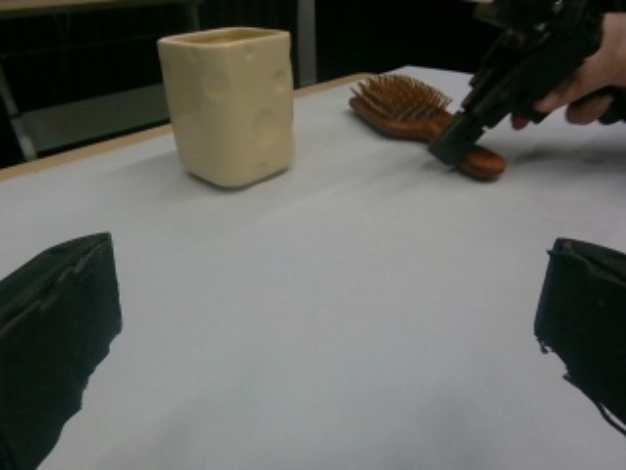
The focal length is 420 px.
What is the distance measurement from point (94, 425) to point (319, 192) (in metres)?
0.224

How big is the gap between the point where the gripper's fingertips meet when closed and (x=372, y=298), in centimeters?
12.2

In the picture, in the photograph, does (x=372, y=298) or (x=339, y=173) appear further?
(x=339, y=173)

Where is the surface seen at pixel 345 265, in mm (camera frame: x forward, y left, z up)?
(254, -19, -18)

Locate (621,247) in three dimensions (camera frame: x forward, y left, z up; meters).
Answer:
(0.269, -0.187, -0.008)

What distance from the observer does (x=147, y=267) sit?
252mm

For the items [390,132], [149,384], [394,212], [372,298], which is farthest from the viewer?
[390,132]

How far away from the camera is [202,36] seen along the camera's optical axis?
34.6 cm

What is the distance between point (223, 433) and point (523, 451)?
0.110 metres

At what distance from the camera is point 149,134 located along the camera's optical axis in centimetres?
50.5

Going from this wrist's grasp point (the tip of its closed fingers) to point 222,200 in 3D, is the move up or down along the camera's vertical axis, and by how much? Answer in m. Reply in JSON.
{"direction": "up", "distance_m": 0.033}

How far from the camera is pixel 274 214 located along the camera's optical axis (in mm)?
307

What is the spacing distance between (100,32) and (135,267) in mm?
1648

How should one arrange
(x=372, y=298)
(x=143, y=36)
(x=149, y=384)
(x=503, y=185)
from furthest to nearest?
(x=143, y=36) > (x=503, y=185) > (x=372, y=298) > (x=149, y=384)

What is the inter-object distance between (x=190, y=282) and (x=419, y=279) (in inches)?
5.12

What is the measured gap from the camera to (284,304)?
0.224 m

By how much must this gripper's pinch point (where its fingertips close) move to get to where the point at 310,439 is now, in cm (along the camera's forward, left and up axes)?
(4.7, 0.5, -7.1)

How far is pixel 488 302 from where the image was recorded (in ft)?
0.740

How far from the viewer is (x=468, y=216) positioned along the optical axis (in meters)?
0.302

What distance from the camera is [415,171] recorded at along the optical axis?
36.9 cm

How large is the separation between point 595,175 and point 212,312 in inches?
12.79

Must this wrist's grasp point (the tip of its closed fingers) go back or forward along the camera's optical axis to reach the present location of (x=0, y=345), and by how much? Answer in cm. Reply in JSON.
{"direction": "back", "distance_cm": 5.7}

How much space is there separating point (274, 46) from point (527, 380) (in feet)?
0.862

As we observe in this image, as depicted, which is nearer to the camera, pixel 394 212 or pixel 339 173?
pixel 394 212

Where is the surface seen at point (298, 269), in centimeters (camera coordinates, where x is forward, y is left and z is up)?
(25.0, 0.9, -2.0)

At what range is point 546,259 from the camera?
25.7cm

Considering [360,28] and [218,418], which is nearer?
[218,418]
